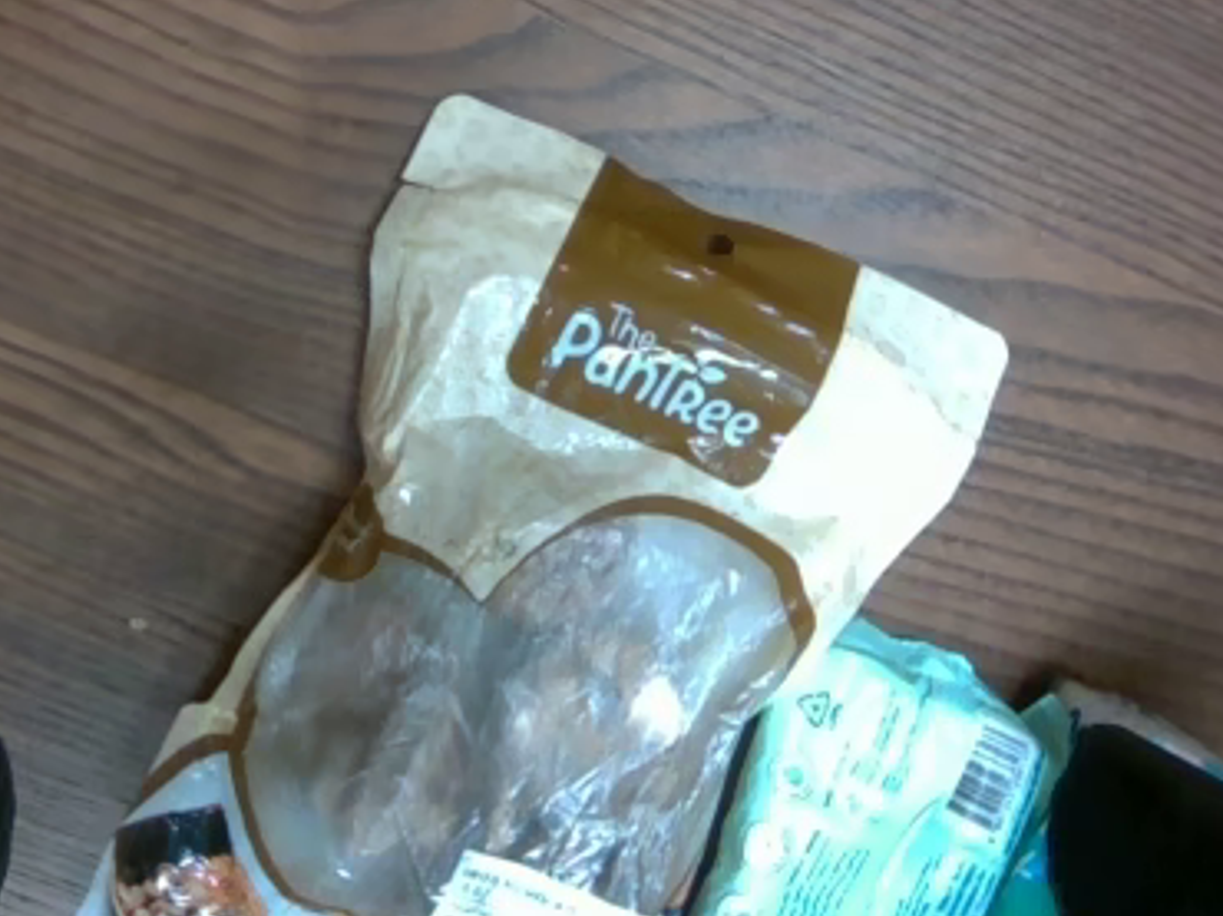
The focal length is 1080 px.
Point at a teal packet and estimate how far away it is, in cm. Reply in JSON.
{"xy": [890, 775], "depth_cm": 27.0}
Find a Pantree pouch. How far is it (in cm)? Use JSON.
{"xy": [669, 405], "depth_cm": 25.1}
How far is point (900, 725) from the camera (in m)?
0.271
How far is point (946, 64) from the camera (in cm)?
28.2
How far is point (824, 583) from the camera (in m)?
0.263
